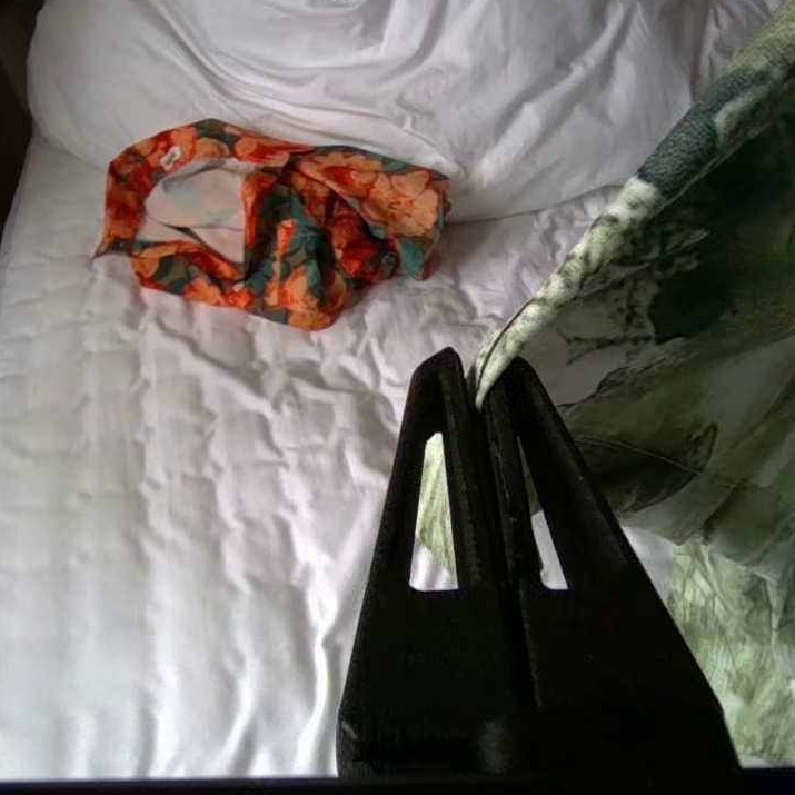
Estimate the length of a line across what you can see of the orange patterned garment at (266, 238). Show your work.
True size ~ 20.8 cm
Edge pixels: (250, 311), (289, 142)
Size in the image = sqrt((289 - 250)**2 + (311 - 142)**2) = 173 px
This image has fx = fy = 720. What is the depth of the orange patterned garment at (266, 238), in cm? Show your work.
Depth = focal length * true size / size in the image = 720 * 20.8 / 173 = 86.6 cm
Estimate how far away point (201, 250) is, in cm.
85.9
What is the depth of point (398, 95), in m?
0.822
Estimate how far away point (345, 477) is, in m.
0.672
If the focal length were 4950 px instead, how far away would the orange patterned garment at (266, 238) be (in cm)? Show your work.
Depth = focal length * true size / size in the image = 4950 * 20.8 / 173 = 595.1 cm
